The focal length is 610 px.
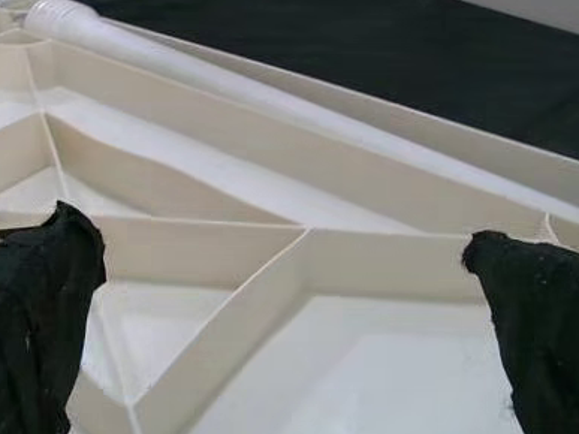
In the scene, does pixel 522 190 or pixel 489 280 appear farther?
pixel 522 190

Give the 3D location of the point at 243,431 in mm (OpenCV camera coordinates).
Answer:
(-15, 67, 195)

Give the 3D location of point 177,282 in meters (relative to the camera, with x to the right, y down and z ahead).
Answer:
(-0.044, 0.025, 0.237)

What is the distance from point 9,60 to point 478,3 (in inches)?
18.81

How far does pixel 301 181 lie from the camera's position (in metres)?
0.286

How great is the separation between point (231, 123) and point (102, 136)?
0.073 m

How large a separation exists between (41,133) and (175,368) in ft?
0.594

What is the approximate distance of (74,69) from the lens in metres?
0.364

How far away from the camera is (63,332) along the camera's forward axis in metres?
0.084

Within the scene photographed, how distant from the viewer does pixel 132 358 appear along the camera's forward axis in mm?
210

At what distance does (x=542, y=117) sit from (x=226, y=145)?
9.15 inches

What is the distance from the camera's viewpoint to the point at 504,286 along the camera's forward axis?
0.095 metres

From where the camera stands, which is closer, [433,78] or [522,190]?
[522,190]

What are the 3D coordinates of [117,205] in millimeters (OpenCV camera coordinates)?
(-83, -5, 289)

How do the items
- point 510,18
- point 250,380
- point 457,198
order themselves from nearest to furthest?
point 250,380
point 457,198
point 510,18

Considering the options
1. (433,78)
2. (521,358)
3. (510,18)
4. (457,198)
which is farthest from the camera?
(510,18)

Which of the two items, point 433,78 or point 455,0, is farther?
point 455,0

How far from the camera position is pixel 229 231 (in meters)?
0.240

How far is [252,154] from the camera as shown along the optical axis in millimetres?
298

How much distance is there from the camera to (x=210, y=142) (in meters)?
0.310

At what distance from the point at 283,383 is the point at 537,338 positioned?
134 mm

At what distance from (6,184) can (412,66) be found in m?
0.313

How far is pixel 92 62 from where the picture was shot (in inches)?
13.89
